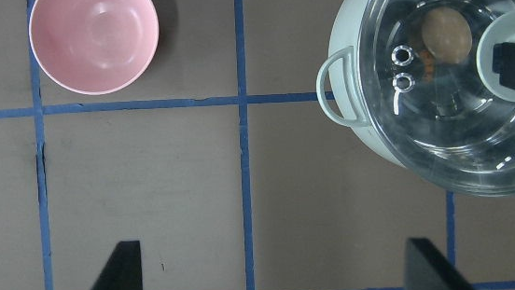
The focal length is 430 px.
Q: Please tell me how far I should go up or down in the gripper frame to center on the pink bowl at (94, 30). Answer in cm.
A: 9.6 centimeters up
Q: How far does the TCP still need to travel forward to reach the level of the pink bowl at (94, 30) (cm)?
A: 34.8 centimeters
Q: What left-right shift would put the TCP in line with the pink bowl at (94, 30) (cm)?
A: 17.6 centimeters to the left
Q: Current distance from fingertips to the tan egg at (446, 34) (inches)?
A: 13.6 inches
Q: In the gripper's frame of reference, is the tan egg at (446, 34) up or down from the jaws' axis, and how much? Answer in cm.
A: 8.8 centimeters up
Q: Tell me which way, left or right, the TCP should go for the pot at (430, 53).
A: right
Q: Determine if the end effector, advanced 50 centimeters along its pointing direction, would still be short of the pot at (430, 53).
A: nope
